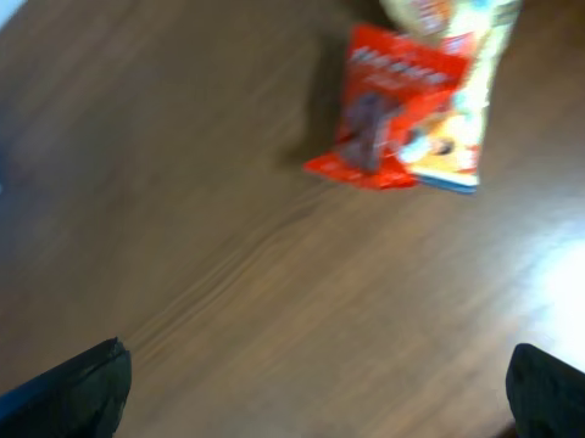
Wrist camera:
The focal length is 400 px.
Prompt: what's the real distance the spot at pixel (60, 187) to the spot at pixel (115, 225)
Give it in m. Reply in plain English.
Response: The direct distance between the spot at pixel (60, 187) and the spot at pixel (115, 225) works out to 0.084 m.

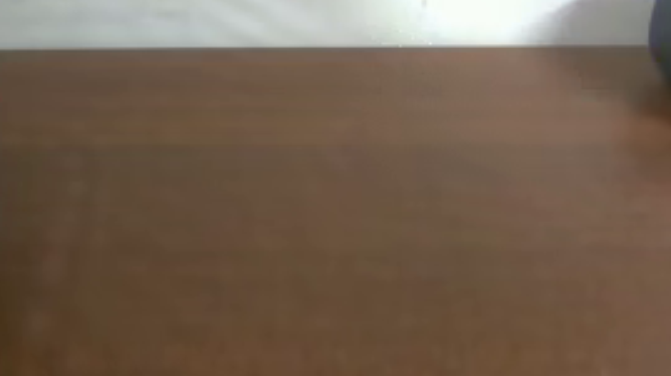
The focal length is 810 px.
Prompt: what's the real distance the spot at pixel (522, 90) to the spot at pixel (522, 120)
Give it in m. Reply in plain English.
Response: The direct distance between the spot at pixel (522, 90) and the spot at pixel (522, 120) works out to 0.044 m.

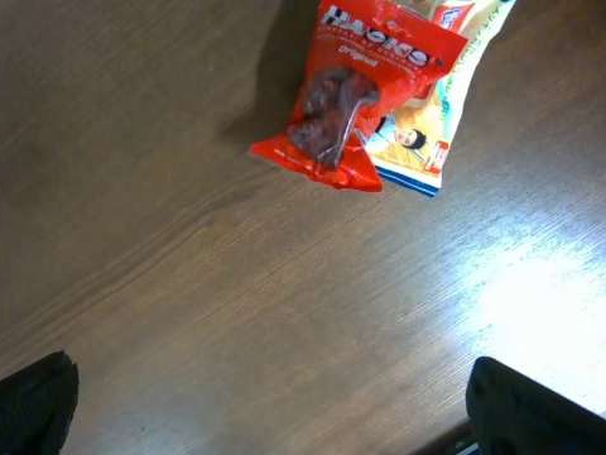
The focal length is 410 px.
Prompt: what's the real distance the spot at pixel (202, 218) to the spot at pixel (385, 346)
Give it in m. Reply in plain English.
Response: The direct distance between the spot at pixel (202, 218) and the spot at pixel (385, 346) works out to 0.219 m.

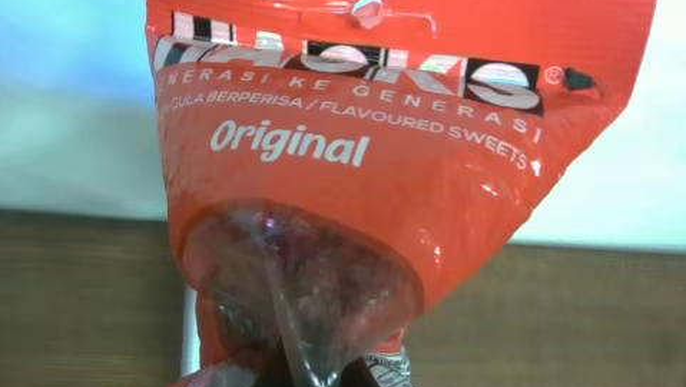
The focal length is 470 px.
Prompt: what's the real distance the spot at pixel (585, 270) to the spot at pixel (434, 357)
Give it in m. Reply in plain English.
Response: The direct distance between the spot at pixel (585, 270) and the spot at pixel (434, 357) works out to 0.138 m.

